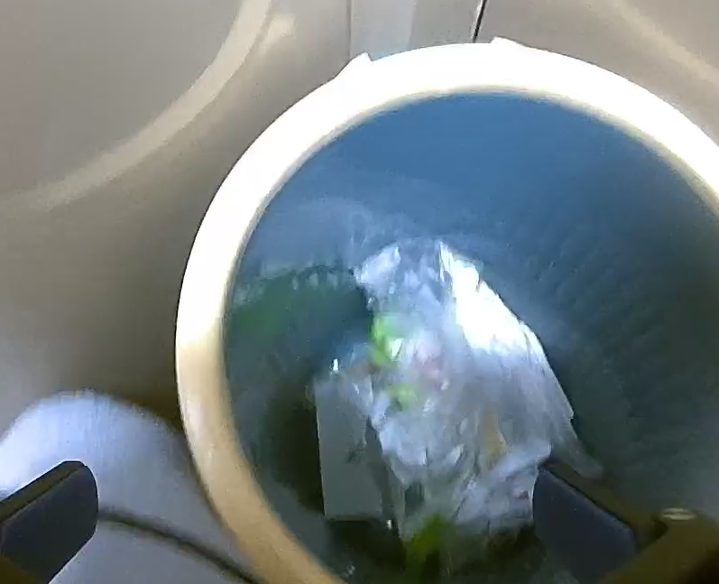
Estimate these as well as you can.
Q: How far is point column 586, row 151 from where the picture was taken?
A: The camera is 34.1 cm from point column 586, row 151.
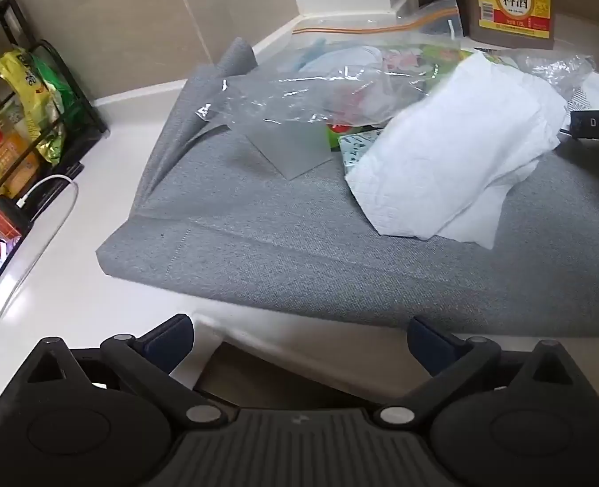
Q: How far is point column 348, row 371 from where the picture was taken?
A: The camera is 17.5 cm from point column 348, row 371.
